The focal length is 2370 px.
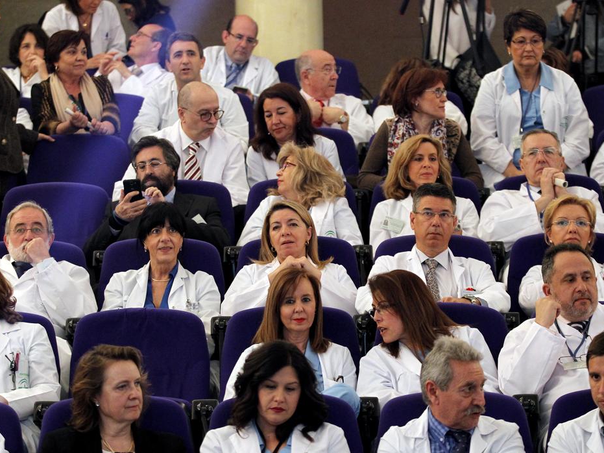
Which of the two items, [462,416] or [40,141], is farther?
[40,141]

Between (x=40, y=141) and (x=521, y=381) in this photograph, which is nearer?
(x=521, y=381)

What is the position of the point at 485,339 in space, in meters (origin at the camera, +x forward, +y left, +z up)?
(8.81, -0.68, -0.42)

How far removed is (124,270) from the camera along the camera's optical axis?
10300mm

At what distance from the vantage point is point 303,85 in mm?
14328

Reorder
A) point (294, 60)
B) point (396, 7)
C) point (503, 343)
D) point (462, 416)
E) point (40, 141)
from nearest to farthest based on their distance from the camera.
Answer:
point (462, 416) → point (503, 343) → point (40, 141) → point (294, 60) → point (396, 7)

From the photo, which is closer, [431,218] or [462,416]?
[462,416]

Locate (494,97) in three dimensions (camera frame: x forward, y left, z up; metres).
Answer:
(13.53, -1.10, 0.74)

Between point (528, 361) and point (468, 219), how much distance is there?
3.01m

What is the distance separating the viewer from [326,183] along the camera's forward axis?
446 inches

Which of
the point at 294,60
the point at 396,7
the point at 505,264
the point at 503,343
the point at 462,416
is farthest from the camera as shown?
the point at 396,7

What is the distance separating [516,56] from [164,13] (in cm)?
391

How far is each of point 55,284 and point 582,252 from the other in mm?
2176

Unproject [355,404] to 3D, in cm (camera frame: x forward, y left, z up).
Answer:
(791, -18, -59)

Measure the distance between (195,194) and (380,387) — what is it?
346cm

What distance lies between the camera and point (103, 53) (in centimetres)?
1644

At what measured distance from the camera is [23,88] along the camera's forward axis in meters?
15.6

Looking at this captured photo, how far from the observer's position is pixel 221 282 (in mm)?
10170

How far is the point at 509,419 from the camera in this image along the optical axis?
24.9 feet

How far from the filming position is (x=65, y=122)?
12883mm

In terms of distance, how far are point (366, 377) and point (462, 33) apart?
719 centimetres

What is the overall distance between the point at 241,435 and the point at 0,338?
156cm

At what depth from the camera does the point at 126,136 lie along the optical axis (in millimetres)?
14142
